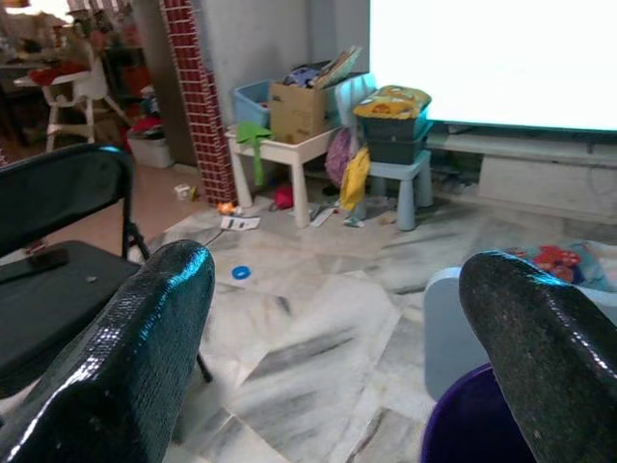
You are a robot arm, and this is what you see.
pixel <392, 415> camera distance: 95.9 cm
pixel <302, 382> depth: 106.2 cm
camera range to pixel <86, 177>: 80.2 cm
